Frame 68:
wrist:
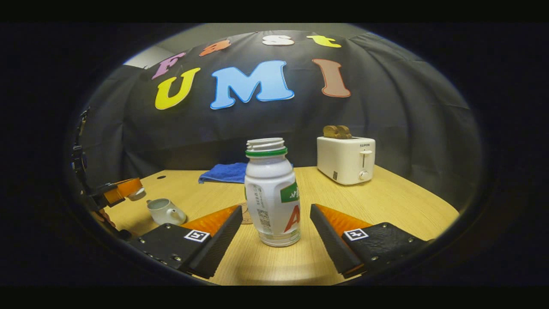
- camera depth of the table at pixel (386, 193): 253 mm
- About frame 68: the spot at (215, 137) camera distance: 578 mm
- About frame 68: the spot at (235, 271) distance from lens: 123 mm
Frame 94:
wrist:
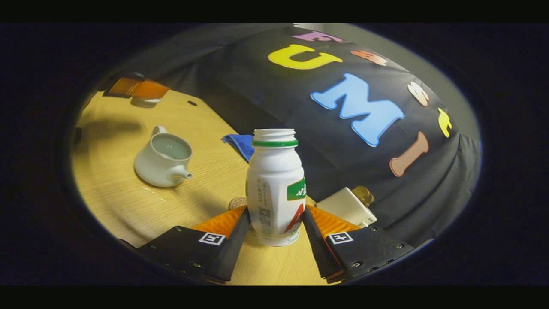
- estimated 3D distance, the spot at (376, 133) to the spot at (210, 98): 841 mm
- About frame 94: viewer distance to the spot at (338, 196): 475 mm
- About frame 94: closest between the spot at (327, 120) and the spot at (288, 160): the spot at (288, 160)
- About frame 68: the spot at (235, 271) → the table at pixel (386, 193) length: 359 mm
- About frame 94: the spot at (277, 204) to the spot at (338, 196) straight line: 446 mm
